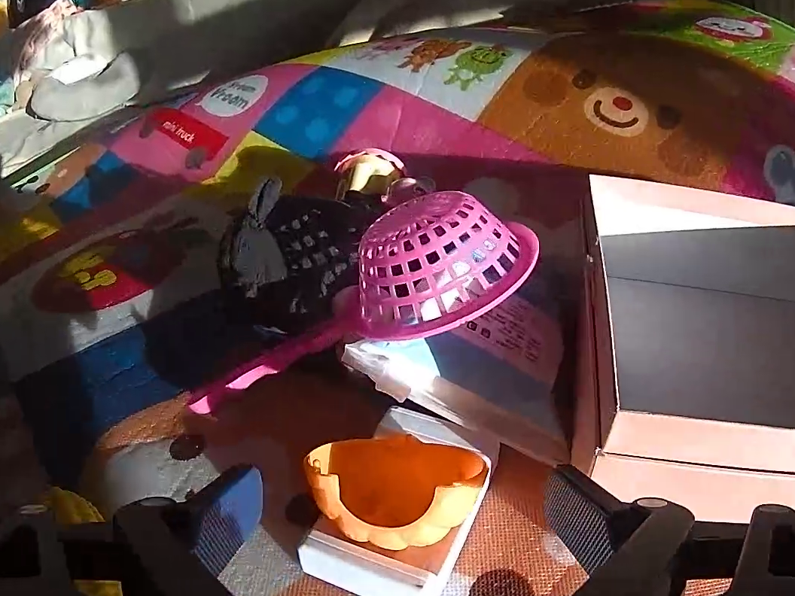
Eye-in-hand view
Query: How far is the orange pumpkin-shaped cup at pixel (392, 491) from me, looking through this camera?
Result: 17.2 cm
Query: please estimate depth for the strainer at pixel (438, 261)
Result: 19.7 cm
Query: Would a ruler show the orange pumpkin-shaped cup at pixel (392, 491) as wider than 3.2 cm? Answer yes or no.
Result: Yes
